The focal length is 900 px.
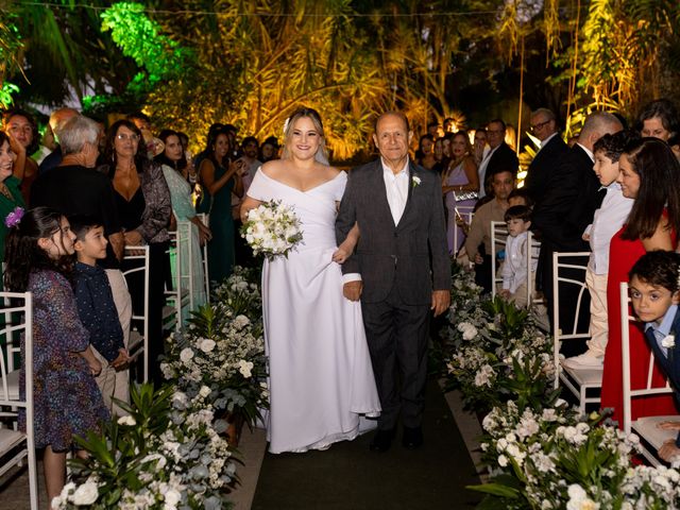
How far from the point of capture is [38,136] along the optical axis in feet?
22.3

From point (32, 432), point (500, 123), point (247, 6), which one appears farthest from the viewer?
point (247, 6)

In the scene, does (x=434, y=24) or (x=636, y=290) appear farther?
(x=434, y=24)

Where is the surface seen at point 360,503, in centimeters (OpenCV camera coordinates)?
(10, 123, 448)

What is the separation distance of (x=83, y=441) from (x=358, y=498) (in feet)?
5.85

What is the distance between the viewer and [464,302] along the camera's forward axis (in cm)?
673

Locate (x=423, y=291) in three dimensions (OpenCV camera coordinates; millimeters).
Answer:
(479, 210, 5188)

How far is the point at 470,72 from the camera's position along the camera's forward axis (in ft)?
76.7

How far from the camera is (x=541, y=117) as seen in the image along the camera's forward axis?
689cm

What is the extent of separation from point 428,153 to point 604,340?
8958mm

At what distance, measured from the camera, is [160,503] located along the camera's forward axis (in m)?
2.94

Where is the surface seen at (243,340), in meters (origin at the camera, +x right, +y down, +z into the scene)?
(-0.58, 0.52, 5.47)

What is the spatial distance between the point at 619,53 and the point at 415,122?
10.7 meters

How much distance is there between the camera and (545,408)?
3.86 metres

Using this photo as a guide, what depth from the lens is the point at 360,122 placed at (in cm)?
1981

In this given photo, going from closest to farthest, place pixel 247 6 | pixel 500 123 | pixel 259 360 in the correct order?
pixel 259 360
pixel 500 123
pixel 247 6

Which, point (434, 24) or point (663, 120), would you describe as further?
point (434, 24)

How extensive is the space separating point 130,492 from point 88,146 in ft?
8.93

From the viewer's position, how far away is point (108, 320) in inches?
181

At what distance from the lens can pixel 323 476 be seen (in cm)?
488

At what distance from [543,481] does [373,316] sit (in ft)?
7.77

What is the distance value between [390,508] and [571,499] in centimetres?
189
